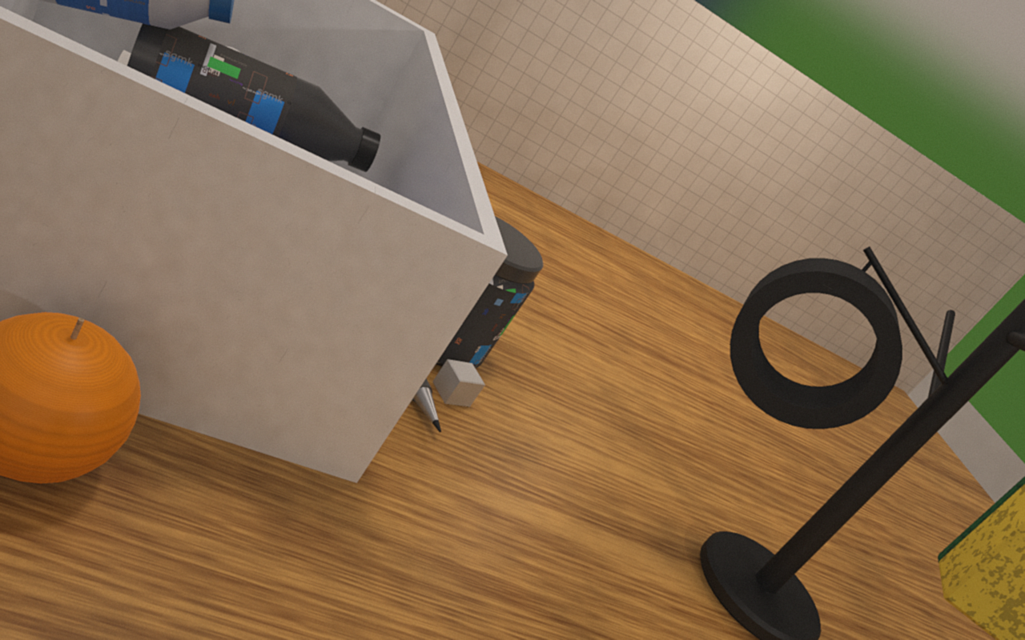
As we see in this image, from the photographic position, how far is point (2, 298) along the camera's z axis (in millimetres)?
427

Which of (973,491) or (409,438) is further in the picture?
(973,491)

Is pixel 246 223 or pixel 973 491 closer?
pixel 246 223

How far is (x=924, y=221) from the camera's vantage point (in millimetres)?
1273

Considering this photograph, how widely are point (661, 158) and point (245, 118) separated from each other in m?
0.695

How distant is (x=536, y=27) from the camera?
107.8 cm

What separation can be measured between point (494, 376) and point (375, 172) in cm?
19.2

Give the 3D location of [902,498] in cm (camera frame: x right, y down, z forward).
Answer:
(44.4, 20.3, 102.3)

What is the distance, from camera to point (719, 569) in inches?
25.47

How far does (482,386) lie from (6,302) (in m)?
0.320

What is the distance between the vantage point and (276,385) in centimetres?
48.0

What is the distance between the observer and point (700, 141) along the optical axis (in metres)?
1.176

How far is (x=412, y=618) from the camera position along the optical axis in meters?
0.466

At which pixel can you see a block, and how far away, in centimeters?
(458, 383), 64.0 centimeters

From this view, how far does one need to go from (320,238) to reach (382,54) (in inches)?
15.42

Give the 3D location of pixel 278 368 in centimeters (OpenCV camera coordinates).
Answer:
(-12.3, 2.5, 47.4)

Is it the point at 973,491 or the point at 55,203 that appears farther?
the point at 973,491

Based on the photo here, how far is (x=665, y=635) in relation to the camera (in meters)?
0.573
